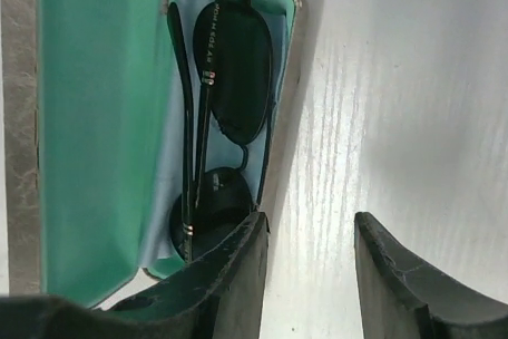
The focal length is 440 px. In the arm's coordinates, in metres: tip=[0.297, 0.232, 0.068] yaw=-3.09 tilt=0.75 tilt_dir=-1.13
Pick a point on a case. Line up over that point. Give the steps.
Case: pixel (95, 99)
Where the gripper would land: (353, 183)
Error right in the picture: about -0.092 m
Error up in the picture: about 0.040 m
Picture right, in the arm's axes = (cos(yaw), sin(yaw)) = (cos(-3.09), sin(-3.09)) = (-0.999, -0.052)
Picture up, in the arm's axes = (-sin(yaw), cos(yaw)) = (0.052, -0.999)
Move = error right * picture right + error up * picture up = -0.092 * (-0.999, -0.052) + 0.040 * (0.052, -0.999) = (0.094, -0.035) m
New position = tip + move = (0.297, 0.232) + (0.094, -0.035) = (0.391, 0.197) m
Distance to move = sqrt(0.094^2 + (-0.035)^2) = 0.100 m
Lined up before the move (within 0.02 m)? 0.100 >= 0.02, so no
